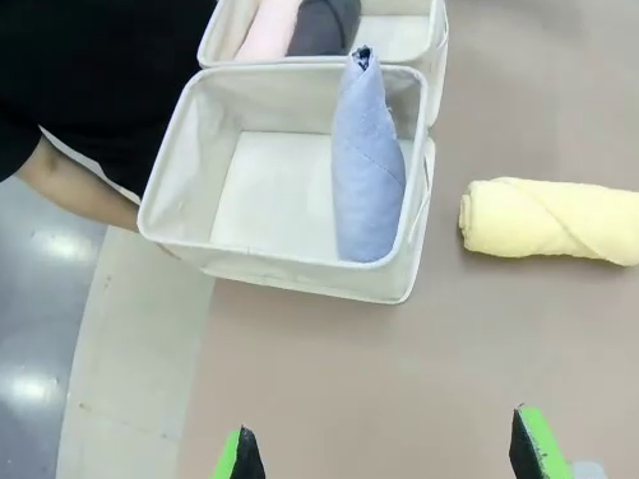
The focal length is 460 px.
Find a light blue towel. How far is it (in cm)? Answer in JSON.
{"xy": [367, 157], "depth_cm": 42.8}
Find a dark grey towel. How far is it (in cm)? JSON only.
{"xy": [328, 23], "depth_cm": 54.4}
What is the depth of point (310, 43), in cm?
53.5
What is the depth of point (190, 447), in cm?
54.2
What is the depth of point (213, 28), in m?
0.51
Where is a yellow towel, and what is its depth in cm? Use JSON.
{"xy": [512, 218], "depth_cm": 44.7}
